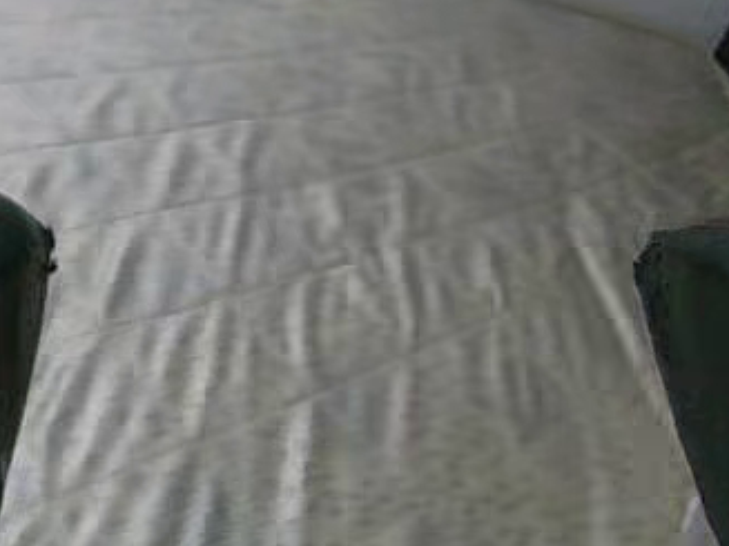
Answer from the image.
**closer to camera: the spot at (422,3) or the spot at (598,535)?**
Should be the spot at (598,535).

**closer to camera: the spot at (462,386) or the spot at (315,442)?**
Should be the spot at (315,442).

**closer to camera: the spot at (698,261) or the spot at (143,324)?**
Should be the spot at (698,261).

